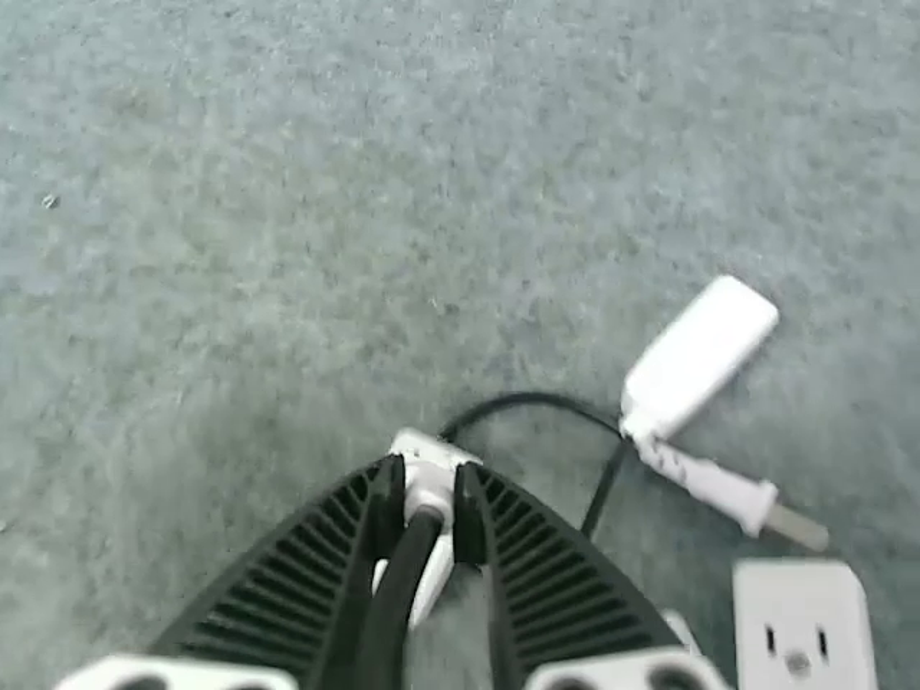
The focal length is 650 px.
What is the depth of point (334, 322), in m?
0.236
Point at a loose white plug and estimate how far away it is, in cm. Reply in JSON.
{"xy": [700, 358], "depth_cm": 19.3}
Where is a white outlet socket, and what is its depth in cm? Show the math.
Location: (805, 626)
Edge pixels: (735, 624), (868, 624)
Apparent span = 868 − 735 = 133 px
Real span ≈ 3.3 cm
Depth = focal length × real span / apparent span = 650 × 3.3 / 133 = 16.1 cm
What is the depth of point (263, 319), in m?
0.239
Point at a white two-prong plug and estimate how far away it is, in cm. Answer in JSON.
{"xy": [427, 479], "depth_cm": 12.6}
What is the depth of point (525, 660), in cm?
8.0
